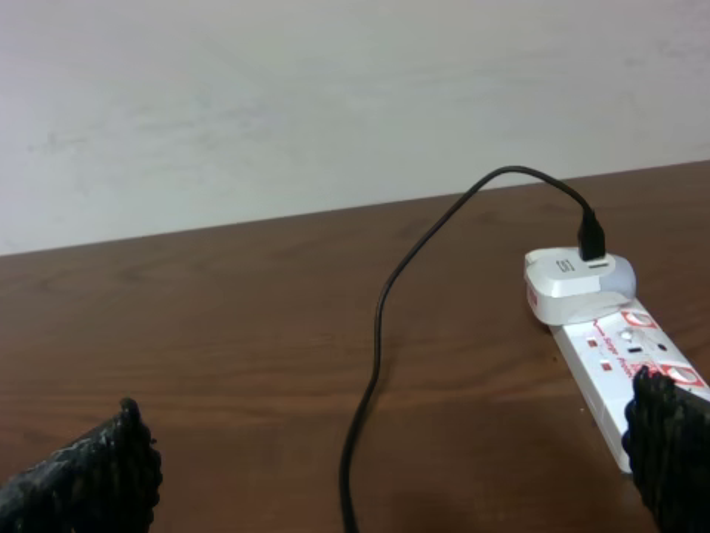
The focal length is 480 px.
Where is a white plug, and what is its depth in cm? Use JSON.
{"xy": [577, 289], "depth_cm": 32.1}
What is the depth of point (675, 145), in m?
0.57
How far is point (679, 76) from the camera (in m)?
0.53
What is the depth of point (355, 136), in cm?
58.1
